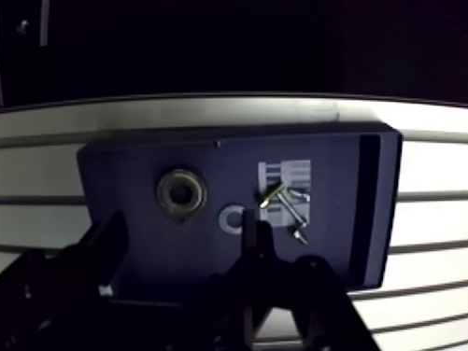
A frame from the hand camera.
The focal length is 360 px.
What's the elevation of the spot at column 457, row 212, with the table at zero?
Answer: 0.0 inches.
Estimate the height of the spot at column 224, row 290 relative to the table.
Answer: 5.9 inches.
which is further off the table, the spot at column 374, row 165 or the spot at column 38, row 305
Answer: The spot at column 38, row 305.
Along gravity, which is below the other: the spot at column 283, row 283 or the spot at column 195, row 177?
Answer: The spot at column 195, row 177.
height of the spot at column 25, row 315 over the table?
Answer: 6.1 inches.
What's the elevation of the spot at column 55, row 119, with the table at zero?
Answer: 0.0 inches.
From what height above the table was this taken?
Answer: 9.2 inches.
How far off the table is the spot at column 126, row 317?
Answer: 6.2 inches.
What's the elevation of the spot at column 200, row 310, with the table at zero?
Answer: 6.3 inches.
